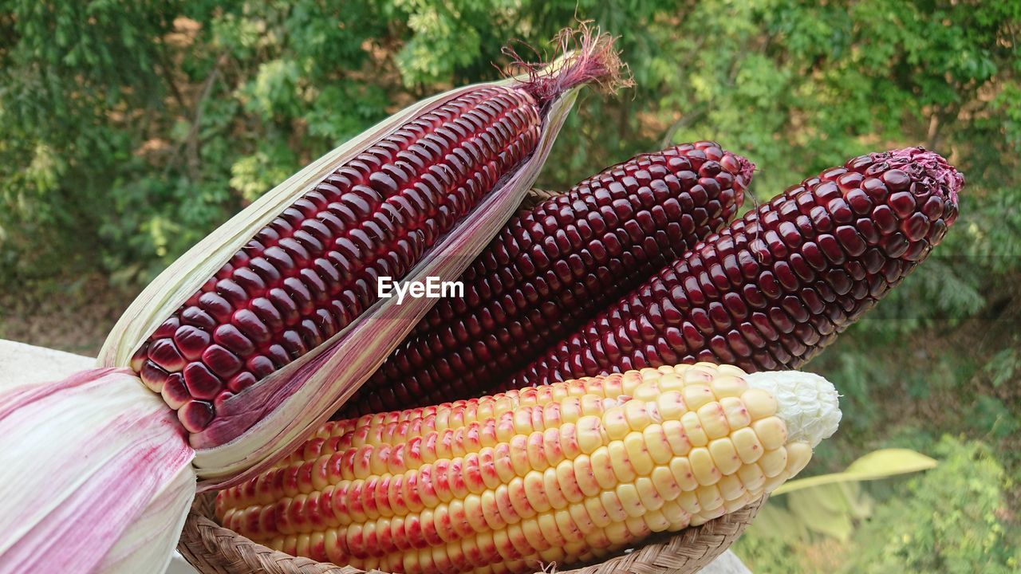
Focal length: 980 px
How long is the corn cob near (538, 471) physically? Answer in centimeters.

Roughly 18.4 cm

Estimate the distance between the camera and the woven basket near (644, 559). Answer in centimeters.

Roughly 28.5 cm

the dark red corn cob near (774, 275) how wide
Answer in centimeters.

Roughly 5.1 cm

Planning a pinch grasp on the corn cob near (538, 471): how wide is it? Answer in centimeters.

Roughly 5.2 cm

